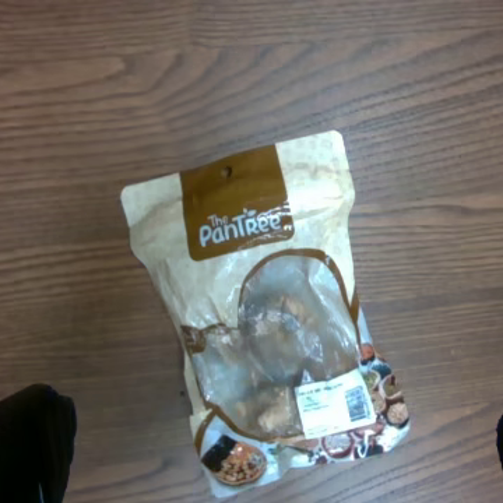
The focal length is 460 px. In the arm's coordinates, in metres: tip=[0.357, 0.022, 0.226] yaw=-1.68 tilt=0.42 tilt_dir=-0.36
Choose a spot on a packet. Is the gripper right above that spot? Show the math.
Packet: at (236, 222)
Where the gripper would land: (248, 288)
Gap right in the picture ≈ -0.008 m
Gap up in the picture ≈ 0.042 m
Picture right, in the arm's axes = (cos(yaw), sin(yaw)) = (cos(-1.68), sin(-1.68)) = (-0.109, -0.994)
Picture up, in the arm's axes = (-sin(yaw), cos(yaw)) = (0.994, -0.109)
Move = gap right × picture right + gap up × picture up = -0.008 × (-0.109, -0.994) + 0.042 × (0.994, -0.109) = (0.043, 0.003) m
New position = tip + move = (0.357, 0.022) + (0.043, 0.003) = (0.400, 0.025) m
Distance to move = √(0.043² + 0.003²) = 0.043 m
Lined up (within 0.02 m)? 0.043 ≥ 0.02, so no
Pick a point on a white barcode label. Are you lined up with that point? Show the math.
White barcode label: at (333, 400)
Where the gripper would land: (248, 288)
Gap right in the picture ≈ 0.056 m
Gap up in the picture ≈ -0.074 m
Picture right, in the arm's axes = (cos(yaw), sin(yaw)) = (cos(-1.68), sin(-1.68)) = (-0.109, -0.994)
Picture up, in the arm's axes = (-sin(yaw), cos(yaw)) = (0.994, -0.109)
Move = gap right × picture right + gap up × picture up = 0.056 × (-0.109, -0.994) + (-0.074) × (0.994, -0.109) = (-0.080, -0.048) m
New position = tip + move = (0.357, 0.022) + (-0.080, -0.048) = (0.277, -0.026) m
Distance to move = √((-0.080)² + (-0.048)²) = 0.093 m
Lined up (within 0.02 m)? 0.093 ≥ 0.02, so no
